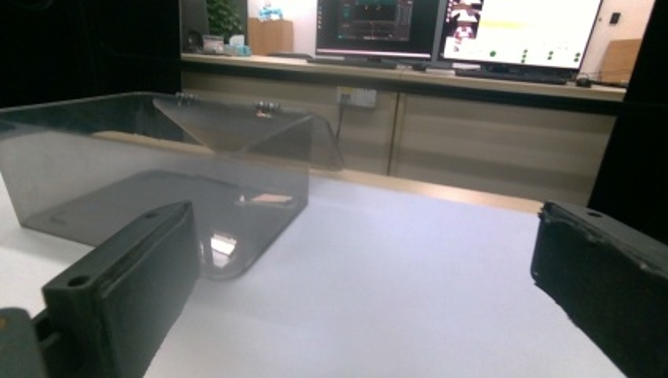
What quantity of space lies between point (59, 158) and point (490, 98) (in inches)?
41.40

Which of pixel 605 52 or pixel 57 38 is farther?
pixel 605 52

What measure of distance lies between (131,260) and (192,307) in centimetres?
18.1

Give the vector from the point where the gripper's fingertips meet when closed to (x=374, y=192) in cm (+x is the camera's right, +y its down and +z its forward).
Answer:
(4.0, -0.1, 29.9)

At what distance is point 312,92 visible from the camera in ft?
4.984

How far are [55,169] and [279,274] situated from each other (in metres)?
0.188

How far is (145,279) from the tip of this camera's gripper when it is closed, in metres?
0.065

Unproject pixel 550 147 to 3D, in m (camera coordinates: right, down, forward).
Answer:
(0.866, -0.163, 1.356)

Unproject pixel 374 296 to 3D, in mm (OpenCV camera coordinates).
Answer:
(29, 77, 243)

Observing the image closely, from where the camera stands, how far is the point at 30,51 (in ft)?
3.925

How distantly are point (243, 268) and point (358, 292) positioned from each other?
0.088m

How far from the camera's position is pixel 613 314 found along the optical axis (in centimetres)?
6.4

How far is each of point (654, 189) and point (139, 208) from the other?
1311mm

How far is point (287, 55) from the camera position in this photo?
7.037ft

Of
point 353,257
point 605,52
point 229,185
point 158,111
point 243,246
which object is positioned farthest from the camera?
point 605,52

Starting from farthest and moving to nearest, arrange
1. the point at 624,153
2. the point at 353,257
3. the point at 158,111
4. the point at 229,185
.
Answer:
the point at 624,153 → the point at 158,111 → the point at 353,257 → the point at 229,185

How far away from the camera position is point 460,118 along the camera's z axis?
4.636 ft

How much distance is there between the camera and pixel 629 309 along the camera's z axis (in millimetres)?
61

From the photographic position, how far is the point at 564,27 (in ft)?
4.637

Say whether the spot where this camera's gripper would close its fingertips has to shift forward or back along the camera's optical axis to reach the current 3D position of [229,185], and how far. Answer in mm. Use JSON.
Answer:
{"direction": "forward", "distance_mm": 106}

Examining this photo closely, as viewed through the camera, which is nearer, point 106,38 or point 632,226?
point 632,226

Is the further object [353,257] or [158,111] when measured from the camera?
[158,111]

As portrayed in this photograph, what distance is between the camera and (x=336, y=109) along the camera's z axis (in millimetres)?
1517

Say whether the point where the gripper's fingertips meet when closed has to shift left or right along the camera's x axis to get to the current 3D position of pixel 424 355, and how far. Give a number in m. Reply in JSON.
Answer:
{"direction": "right", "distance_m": 0.044}

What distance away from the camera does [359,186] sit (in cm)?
42.6

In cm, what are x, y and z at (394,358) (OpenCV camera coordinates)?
(3.5, 9.8, 19.6)

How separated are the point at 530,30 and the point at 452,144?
23.24 inches
